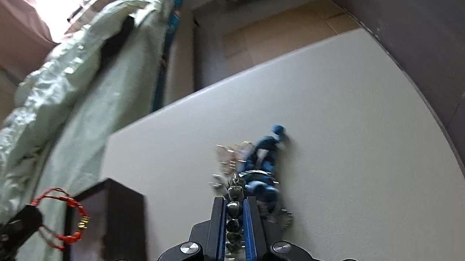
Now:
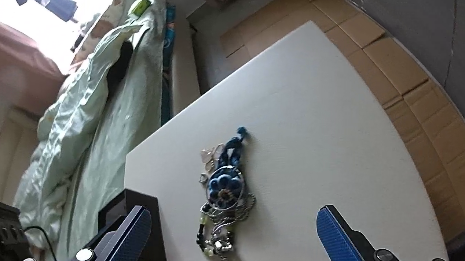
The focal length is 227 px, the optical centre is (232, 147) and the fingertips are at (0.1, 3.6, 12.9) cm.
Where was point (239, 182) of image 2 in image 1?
[276, 194]
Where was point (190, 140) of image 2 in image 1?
[198, 132]
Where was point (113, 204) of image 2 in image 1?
[89, 193]
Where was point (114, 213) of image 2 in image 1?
[89, 205]
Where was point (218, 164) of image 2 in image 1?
[244, 167]
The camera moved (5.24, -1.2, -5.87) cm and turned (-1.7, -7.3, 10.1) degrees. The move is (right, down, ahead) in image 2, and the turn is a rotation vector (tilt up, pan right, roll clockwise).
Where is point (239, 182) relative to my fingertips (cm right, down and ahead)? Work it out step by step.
Match in image 1: (276, 194)
Lens distortion: small
With the camera's turn undone = (276, 194) rotated by (1.7, 7.3, -10.1) degrees = (314, 177)
Shift in x = 314 - 239 = 75 px
Pixels from centre = 314 - 232 = 82 px
Depth = (focal length × move right - pixels from centre × move ahead) / shift = (227 × 5.24 - 82 × (-5.87)) / 75 = (1189.48 - (-481.34)) / 75 = 1670.82 / 75 = 22.3 cm
Right of the camera = (x - centre x) × depth / focal length = (239 - 232) × 22.3 / 227 = 0.7 cm
Down from the camera = (y - centre y) × depth / focal length = (182 - 147) × 22.3 / 227 = 3.4 cm
Offset = (right, down, depth) - fingertips = (0.7, 3.4, 22.3) - (0.1, 3.6, 12.9) = (0.6, -0.2, 9.4) cm
Would closing now pinch that exact spot? no
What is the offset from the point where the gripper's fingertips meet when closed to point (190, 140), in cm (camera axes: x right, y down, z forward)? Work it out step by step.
Match in image 1: (198, 132)
Lens distortion: small
With the camera's turn undone = (198, 132) rotated by (1.7, 7.3, -10.1) degrees = (224, 129)
Shift in x = 224 - 190 = 34 px
Pixels from centre = 224 - 232 = -8 px
Depth = (focal length × move right - pixels from centre × move ahead) / shift = (227 × 5.24 - (-8) × (-5.87)) / 34 = (1189.48 - 46.96) / 34 = 1142.52 / 34 = 33.6 cm
Right of the camera = (x - centre x) × depth / focal length = (190 - 232) × 33.6 / 227 = -6.2 cm
Down from the camera = (y - centre y) × depth / focal length = (140 - 147) × 33.6 / 227 = -1.0 cm
Offset = (right, down, depth) - fingertips = (-6.2, -1.0, 33.6) - (0.1, 3.6, 12.9) = (-6.3, -4.6, 20.7) cm
Would closing now pinch that exact spot? no
